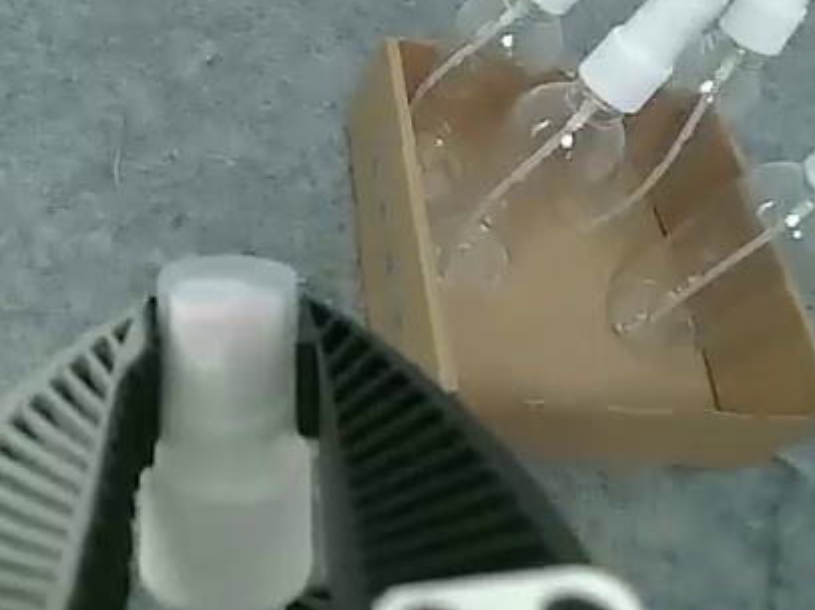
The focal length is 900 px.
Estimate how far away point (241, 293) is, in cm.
12.3
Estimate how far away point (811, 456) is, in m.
0.397
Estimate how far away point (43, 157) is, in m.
0.424
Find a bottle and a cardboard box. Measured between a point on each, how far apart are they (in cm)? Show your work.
Bottle: at (561, 149), depth ≈ 37.2 cm
Cardboard box: at (530, 352), depth ≈ 40.7 cm
Gap in the image plane ≈ 8.8 cm
Depth gap = 40.7 - 37.2 = 3.5 cm
Straight-line distance = √(gap in the image plane² + depth gap²) = √(8.8² + 3.5²) = 9.5 cm
